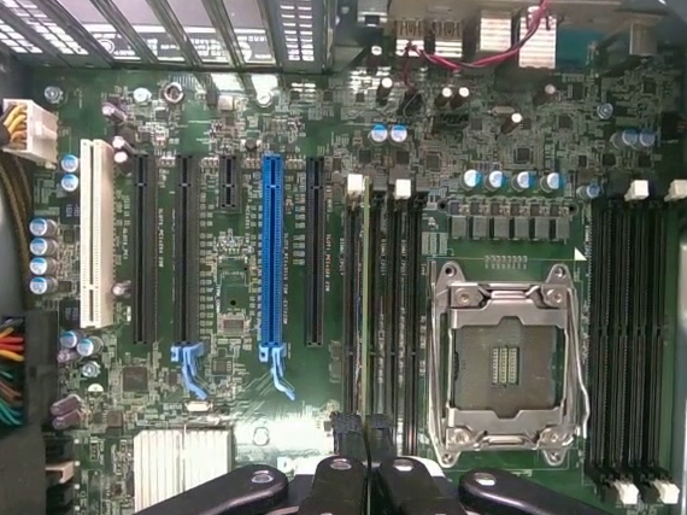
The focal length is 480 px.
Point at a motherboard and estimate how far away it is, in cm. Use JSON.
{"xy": [283, 257], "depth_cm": 23.3}
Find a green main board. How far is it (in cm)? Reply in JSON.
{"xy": [139, 394], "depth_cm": 23.1}
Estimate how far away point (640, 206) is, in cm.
22.9
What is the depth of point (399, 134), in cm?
22.6
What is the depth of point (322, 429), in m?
0.235
